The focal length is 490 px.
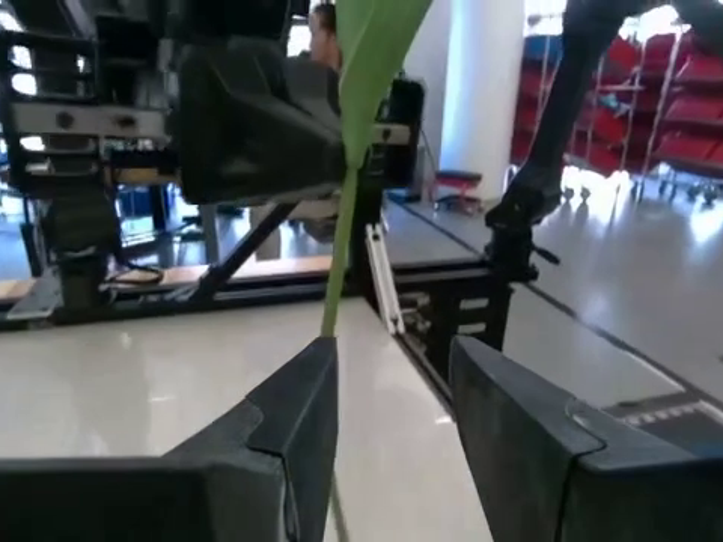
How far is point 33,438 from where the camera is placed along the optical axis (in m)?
0.399

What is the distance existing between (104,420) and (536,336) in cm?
231.6

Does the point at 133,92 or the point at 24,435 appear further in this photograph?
the point at 24,435

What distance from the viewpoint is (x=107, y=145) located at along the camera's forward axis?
0.195 metres

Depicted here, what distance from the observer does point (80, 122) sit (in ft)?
0.585

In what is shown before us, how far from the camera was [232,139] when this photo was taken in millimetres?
190

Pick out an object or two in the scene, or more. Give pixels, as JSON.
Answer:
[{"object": "stem", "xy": [342, 226]}]

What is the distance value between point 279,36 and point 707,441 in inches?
81.60

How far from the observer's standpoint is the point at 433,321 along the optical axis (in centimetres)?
74.4

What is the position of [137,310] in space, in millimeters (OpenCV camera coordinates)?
(-286, 51, 613)

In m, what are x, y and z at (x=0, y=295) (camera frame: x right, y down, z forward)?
(-0.479, 0.033, 0.628)

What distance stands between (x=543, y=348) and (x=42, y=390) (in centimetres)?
222.4

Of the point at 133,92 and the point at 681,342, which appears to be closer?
the point at 133,92

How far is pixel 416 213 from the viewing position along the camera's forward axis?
14.759 ft

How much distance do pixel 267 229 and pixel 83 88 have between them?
17.26 inches

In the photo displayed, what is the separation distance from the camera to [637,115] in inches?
192.48

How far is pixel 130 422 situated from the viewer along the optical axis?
0.424 meters

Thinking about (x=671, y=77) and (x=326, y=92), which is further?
(x=671, y=77)
